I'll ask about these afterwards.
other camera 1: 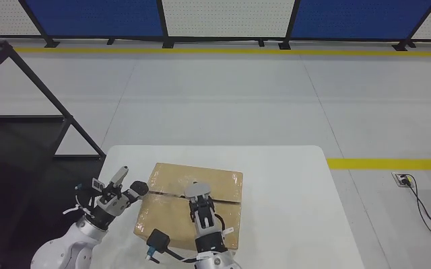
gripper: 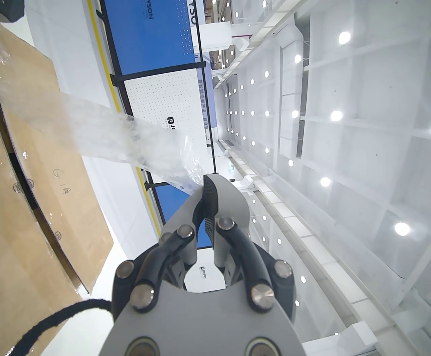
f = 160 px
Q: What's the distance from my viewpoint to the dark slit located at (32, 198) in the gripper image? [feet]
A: 0.6
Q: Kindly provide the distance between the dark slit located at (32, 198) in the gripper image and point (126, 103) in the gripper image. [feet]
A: 7.8
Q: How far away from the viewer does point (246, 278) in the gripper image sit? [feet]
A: 0.2
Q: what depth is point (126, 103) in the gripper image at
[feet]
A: 6.9
